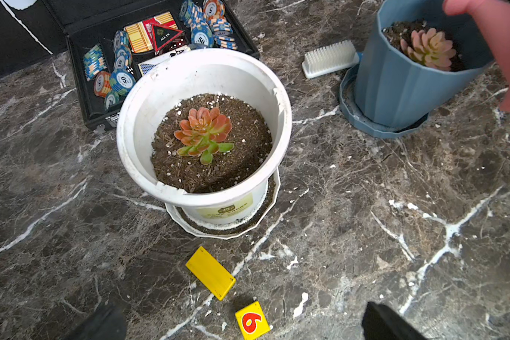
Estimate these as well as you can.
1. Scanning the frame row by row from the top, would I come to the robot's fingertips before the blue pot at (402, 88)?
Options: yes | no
no
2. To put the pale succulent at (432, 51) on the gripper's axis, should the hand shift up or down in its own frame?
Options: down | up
up
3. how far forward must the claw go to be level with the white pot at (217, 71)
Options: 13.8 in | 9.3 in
9.3 in
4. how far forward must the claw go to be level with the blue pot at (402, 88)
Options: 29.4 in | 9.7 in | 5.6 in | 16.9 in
9.7 in
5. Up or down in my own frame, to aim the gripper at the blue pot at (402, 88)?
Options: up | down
up
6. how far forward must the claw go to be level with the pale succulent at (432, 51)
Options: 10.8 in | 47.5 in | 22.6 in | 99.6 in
10.8 in
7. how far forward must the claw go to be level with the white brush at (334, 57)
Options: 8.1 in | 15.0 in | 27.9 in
15.0 in
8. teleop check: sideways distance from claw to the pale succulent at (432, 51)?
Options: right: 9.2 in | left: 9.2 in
right: 9.2 in
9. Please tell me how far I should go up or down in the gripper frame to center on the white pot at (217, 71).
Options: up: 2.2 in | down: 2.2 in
up: 2.2 in
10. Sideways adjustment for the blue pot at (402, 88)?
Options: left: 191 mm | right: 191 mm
right: 191 mm
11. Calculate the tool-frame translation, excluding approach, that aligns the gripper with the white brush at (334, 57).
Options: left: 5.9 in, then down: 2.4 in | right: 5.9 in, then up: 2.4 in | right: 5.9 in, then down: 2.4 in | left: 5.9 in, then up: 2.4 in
right: 5.9 in, then up: 2.4 in
